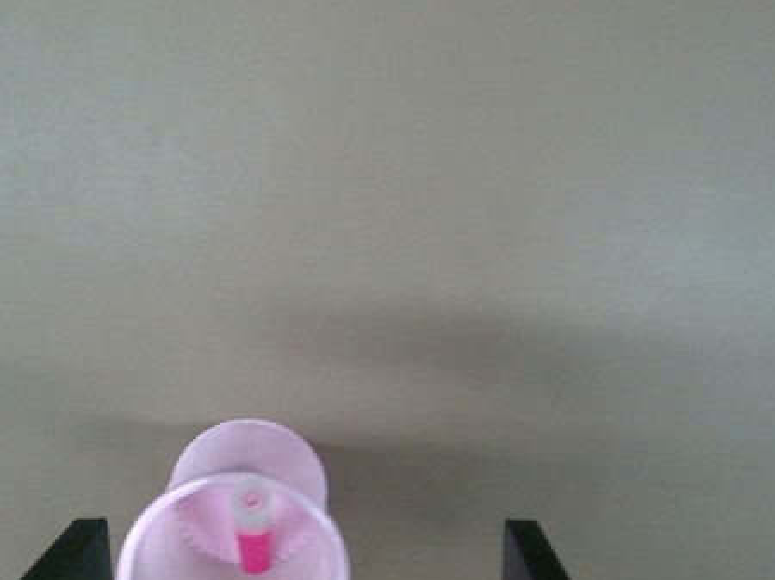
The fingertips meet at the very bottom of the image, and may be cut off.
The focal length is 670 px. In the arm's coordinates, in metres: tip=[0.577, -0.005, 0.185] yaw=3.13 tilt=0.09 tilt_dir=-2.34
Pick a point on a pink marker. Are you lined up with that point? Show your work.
Pink marker: at (250, 494)
Spot straight below the gripper: (308, 418)
Offset right in the picture ≈ -0.021 m
Offset up in the picture ≈ -0.008 m
Picture right, in the arm's axes = (cos(yaw), sin(yaw)) = (cos(3.13), sin(3.13)) = (-1.000, 0.012)
Picture up, in the arm's axes = (-sin(yaw), cos(yaw)) = (-0.012, -1.000)
Move = offset right × picture right + offset up × picture up = -0.021 × (-1.000, 0.012) + (-0.008) × (-0.012, -1.000) = (0.021, 0.008) m
Goal = tip + move = (0.577, -0.005) + (0.021, 0.008) = (0.598, 0.003) m
Length of the move = √(0.021² + 0.008²) = 0.022 m
Lined up (within 0.02 m)? 0.022 ≥ 0.02, so no
